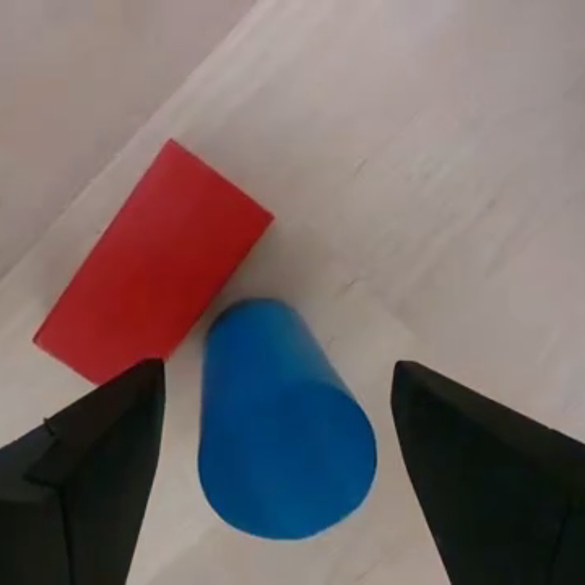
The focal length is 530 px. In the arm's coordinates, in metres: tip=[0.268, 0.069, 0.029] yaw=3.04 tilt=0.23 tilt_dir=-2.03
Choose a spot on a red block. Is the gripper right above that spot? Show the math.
Red block: at (155, 272)
Going straight down, the gripper lands at: (277, 388)
Error right in the image ≈ -0.026 m
Error up in the image ≈ 0.022 m
Image right, in the arm's axes = (cos(yaw), sin(yaw)) = (cos(3.04), sin(3.04)) = (-0.995, 0.101)
Image up, in the arm's axes = (-sin(yaw), cos(yaw)) = (-0.101, -0.995)
Move = error right * image right + error up * image up = -0.026 * (-0.995, 0.101) + 0.022 * (-0.101, -0.995) = (0.024, -0.025) m
Target = tip + move = (0.268, 0.069) + (0.024, -0.025) = (0.292, 0.044) m
Length of the move = sqrt(0.024^2 + (-0.025)^2) = 0.035 m
Lined up (within 0.02 m)? 0.035 >= 0.02, so no
